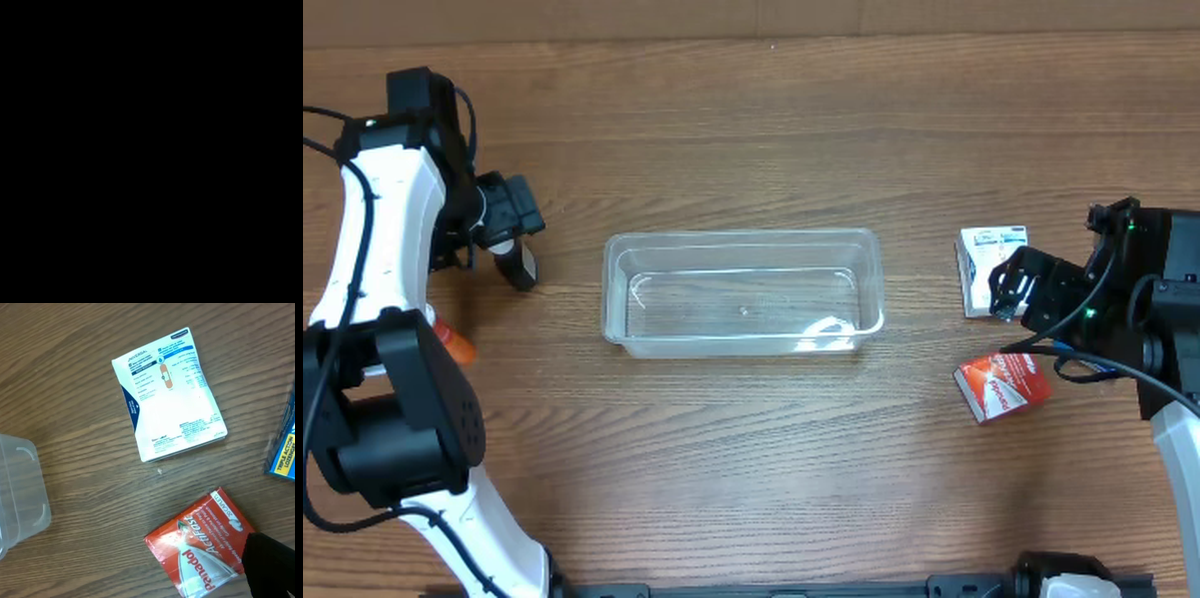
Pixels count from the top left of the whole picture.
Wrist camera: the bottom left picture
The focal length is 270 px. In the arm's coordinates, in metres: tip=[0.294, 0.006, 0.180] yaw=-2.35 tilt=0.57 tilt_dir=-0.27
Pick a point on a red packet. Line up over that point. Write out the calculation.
Red packet: at (202, 544)
Going straight down, the gripper lands at: (169, 493)
Offset right in the image: about 0.032 m
Offset up in the image: about -0.041 m
Image right, in the arm's axes = (cos(yaw), sin(yaw)) = (cos(-2.35), sin(-2.35)) = (-0.703, -0.711)
Image up, in the arm's axes = (-sin(yaw), cos(yaw)) = (0.711, -0.703)
Move = offset right * image right + offset up * image up = 0.032 * (-0.703, -0.711) + (-0.041) * (0.711, -0.703) = (-0.052, 0.006) m
Goal = tip + move = (0.294, 0.006) + (-0.052, 0.006) = (0.242, 0.012) m
Distance to move = sqrt((-0.052)^2 + 0.006^2) = 0.052 m
Lined up to begin with (within 0.02 m)? 0.052 >= 0.02, so no
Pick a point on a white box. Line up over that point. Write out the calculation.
White box: at (169, 394)
Going straight down, the gripper lands at: (169, 493)
Offset right in the image: about 0.005 m
Offset up in the image: about 0.095 m
Image right, in the arm's axes = (cos(yaw), sin(yaw)) = (cos(-2.35), sin(-2.35)) = (-0.703, -0.711)
Image up, in the arm's axes = (-sin(yaw), cos(yaw)) = (0.711, -0.703)
Move = offset right * image right + offset up * image up = 0.005 * (-0.703, -0.711) + 0.095 * (0.711, -0.703) = (0.064, -0.070) m
Goal = tip + move = (0.294, 0.006) + (0.064, -0.070) = (0.358, -0.064) m
Distance to move = sqrt(0.064^2 + (-0.070)^2) = 0.095 m
Lined up to begin with (within 0.02 m)? 0.095 >= 0.02, so no
